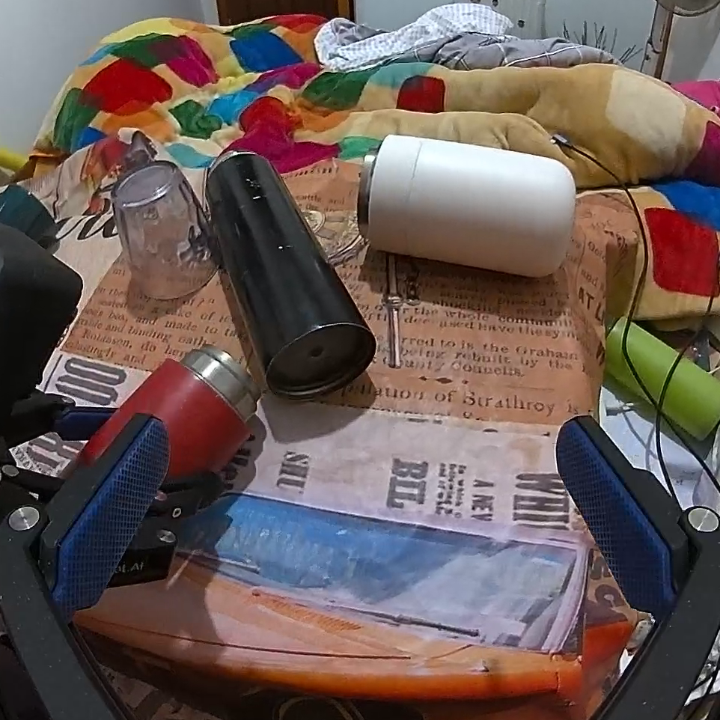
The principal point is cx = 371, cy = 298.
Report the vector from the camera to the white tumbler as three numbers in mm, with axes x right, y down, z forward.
(74, -52, 275)
